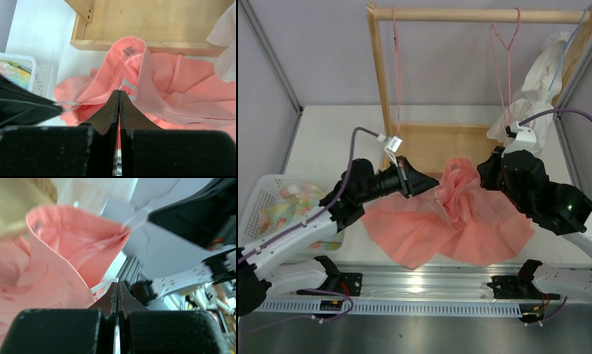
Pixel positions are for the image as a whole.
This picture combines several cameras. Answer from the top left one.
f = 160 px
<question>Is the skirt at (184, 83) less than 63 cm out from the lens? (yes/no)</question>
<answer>yes</answer>
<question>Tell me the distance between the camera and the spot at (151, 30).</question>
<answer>approximately 48.8 cm</answer>
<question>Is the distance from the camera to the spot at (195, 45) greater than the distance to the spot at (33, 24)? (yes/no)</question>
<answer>no</answer>
